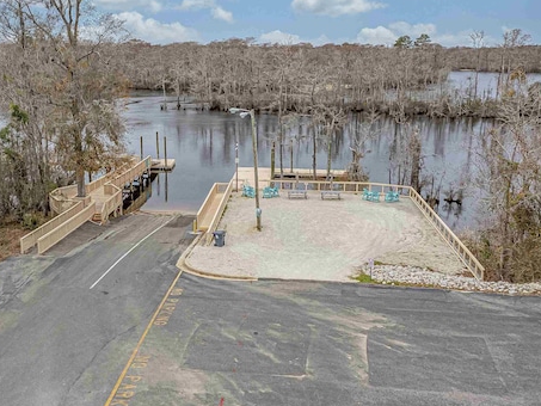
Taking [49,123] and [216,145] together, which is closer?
[49,123]

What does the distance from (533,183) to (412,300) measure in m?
11.5

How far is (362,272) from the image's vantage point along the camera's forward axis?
18.4 metres

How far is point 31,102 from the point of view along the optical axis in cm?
2521

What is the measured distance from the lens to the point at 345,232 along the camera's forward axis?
23273 millimetres

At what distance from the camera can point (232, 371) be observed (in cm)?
1192

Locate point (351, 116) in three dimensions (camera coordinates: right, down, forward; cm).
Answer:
(1183, -1272, 7530)

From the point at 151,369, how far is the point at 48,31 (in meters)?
21.3

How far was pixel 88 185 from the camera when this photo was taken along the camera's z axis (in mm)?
30074

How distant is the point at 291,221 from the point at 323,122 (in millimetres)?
37395

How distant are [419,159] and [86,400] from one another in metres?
35.3

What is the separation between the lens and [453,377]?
11.9 metres

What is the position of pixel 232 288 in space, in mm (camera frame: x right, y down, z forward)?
(-1257, 2774, 16592)

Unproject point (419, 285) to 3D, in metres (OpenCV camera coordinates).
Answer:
(4.80, 2.68, 16.96)

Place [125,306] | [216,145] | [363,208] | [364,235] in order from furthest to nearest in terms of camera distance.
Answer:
[216,145], [363,208], [364,235], [125,306]

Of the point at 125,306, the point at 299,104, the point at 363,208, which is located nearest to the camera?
the point at 125,306

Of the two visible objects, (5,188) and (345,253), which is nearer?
(345,253)

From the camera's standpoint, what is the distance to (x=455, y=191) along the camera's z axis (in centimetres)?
3877

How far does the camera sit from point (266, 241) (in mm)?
21843

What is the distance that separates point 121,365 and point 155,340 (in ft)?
4.22

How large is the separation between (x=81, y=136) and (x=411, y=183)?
24.5 metres

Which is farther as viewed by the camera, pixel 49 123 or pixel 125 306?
pixel 49 123

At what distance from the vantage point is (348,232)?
23.3 meters
